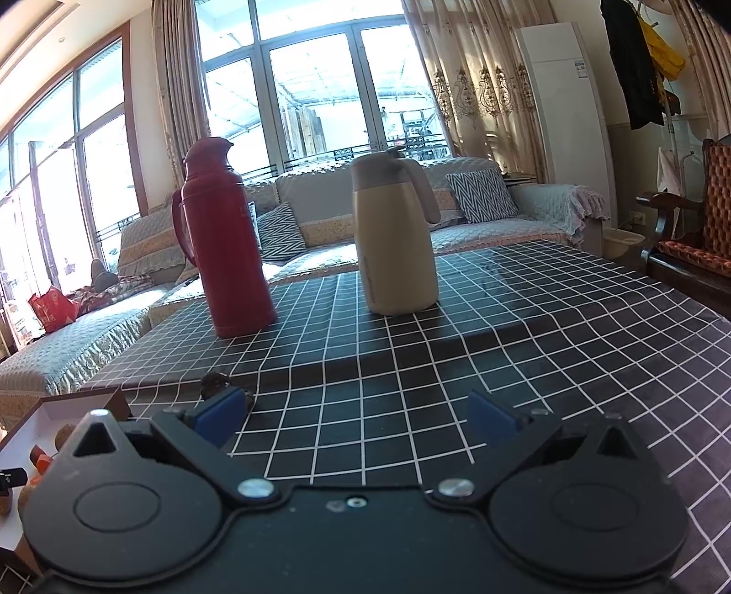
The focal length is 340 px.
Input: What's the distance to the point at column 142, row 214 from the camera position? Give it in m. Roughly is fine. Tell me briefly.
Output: Roughly 2.4 metres from the viewpoint.
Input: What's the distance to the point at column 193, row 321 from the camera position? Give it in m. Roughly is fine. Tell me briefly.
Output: Roughly 0.8 metres from the viewpoint.
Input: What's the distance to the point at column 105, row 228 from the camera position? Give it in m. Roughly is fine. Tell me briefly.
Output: Roughly 2.5 metres from the viewpoint.
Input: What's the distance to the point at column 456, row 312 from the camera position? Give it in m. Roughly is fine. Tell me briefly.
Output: Roughly 0.5 metres from the viewpoint.
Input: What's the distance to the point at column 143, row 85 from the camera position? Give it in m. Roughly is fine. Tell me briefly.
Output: Roughly 2.0 metres from the viewpoint.
